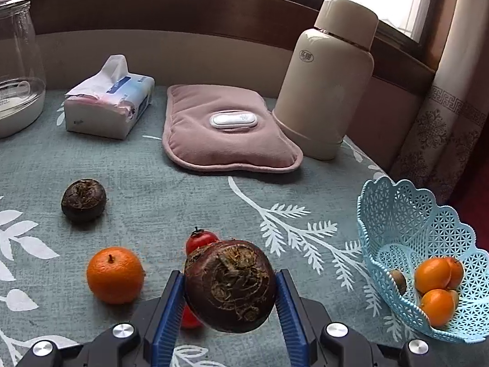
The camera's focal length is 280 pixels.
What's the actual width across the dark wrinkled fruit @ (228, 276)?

0.037 metres

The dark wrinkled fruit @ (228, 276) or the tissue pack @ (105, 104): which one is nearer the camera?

The dark wrinkled fruit

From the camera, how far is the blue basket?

0.301 metres

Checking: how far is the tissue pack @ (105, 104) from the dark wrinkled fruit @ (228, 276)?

0.286 metres

